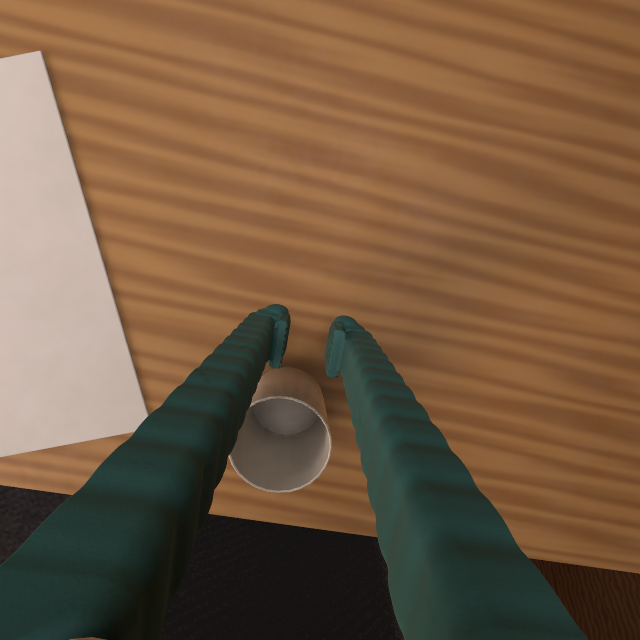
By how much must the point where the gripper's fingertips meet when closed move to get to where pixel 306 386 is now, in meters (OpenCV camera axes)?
(-0.002, 0.043, 0.019)

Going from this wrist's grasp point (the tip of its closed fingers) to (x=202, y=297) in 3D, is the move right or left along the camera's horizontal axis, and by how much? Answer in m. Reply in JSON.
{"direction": "left", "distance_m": 0.106}

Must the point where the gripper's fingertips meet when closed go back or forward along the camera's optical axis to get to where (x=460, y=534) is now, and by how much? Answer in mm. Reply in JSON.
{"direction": "back", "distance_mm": 223}

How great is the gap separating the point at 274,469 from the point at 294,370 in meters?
0.092

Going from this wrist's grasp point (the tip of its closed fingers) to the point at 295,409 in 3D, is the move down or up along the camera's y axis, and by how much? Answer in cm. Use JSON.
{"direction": "down", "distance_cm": 7.7}

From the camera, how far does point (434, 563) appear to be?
0.074 meters

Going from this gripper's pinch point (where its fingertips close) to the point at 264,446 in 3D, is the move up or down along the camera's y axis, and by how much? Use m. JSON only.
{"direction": "down", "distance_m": 0.106}

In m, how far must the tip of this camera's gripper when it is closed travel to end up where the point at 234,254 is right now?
0.117

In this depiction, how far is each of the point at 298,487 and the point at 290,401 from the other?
95 millimetres

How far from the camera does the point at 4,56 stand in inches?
12.30

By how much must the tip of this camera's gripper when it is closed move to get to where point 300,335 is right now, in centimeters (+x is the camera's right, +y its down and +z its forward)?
(-0.9, -0.1, 6.0)

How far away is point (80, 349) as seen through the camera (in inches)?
14.04

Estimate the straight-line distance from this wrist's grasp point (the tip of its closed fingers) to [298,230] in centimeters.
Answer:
11.1

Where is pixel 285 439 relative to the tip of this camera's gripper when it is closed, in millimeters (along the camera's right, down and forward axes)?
(-25, 107, 65)

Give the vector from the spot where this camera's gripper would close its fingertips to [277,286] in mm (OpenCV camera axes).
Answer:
(-32, -49, 51)

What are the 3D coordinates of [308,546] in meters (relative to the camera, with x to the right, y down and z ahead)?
(-0.020, 0.403, 0.636)

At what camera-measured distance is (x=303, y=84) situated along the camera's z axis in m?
0.322

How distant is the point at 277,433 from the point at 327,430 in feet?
0.360

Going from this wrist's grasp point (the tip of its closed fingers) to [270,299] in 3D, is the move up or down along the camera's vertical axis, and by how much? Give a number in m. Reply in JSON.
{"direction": "up", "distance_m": 0.037}

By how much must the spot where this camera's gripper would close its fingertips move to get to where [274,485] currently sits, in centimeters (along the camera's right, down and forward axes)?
(-2.8, 12.2, -0.4)
